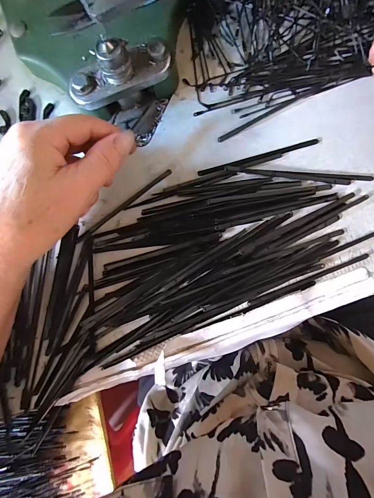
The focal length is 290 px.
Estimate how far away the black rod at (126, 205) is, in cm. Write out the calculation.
Endpoints: (77, 241), (171, 170)
Real span ≈ 10.0 cm
Apparent span = √((171 − 77)² + (241 − 170)²) = 118 px
Distance = focal length × real span ÷ apparent span = 290 × 10.0 ÷ 118 = 24.6 cm
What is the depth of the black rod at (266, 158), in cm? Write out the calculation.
Endpoints: (198, 176), (319, 142)
Real span ≈ 10.3 cm
Apparent span = √((319 − 198)² + (176 − 142)²) = 126 px
Distance = focal length × real span ÷ apparent span = 290 × 10.3 ÷ 126 = 23.7 cm
